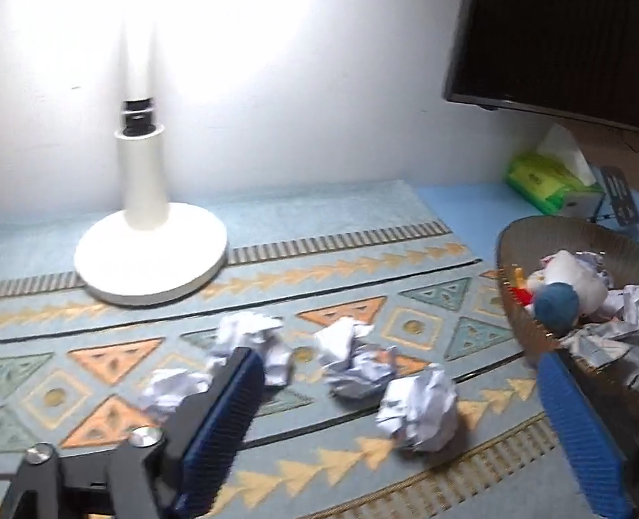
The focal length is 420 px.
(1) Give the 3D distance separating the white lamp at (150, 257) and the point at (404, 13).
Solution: 38.0 cm.
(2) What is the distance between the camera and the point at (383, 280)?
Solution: 38.7 cm.
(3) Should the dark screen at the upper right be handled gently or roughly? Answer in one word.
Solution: Gently
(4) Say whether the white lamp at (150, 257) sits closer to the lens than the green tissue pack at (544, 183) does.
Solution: Yes.
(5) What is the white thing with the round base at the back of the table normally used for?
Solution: It is normally used to light up the area around it.
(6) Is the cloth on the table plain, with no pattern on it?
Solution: No, it's patterned.
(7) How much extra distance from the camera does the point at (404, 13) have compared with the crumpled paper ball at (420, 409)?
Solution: 19.3 cm.
